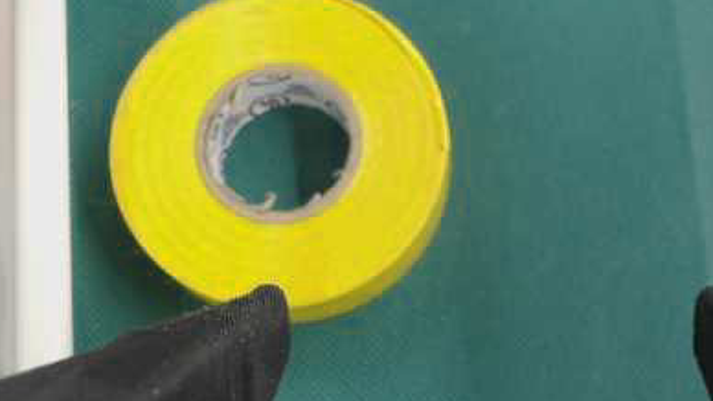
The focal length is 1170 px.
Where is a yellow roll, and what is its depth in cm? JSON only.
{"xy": [260, 50], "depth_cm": 26.1}
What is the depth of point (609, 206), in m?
0.27
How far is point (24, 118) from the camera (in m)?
0.23
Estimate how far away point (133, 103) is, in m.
0.26
